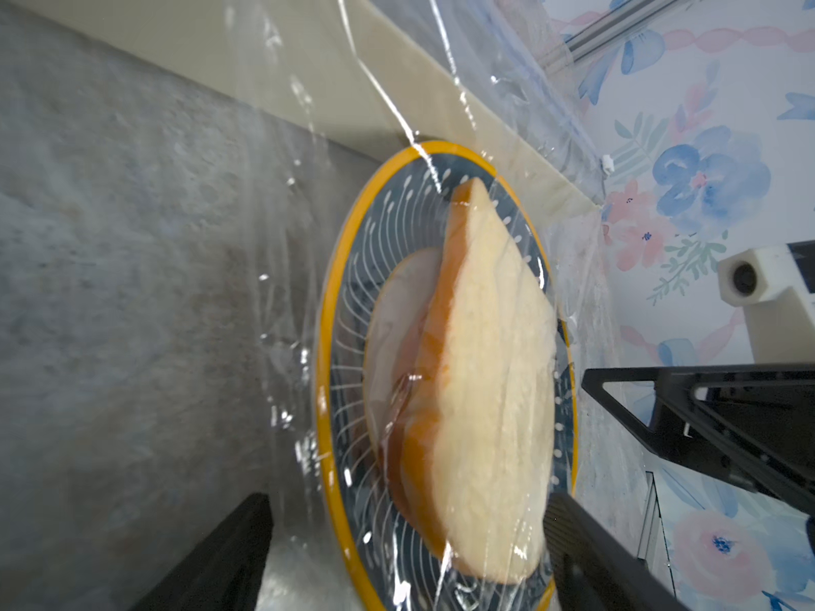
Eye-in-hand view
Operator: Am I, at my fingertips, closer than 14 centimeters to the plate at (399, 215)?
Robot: yes
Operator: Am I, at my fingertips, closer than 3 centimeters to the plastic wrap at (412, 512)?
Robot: yes
